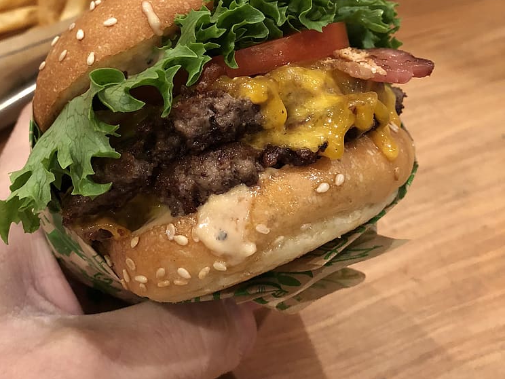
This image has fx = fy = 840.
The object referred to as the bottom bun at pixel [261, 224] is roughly 9.1cm long.
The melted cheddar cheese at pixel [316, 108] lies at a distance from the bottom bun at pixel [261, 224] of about 3.8cm.
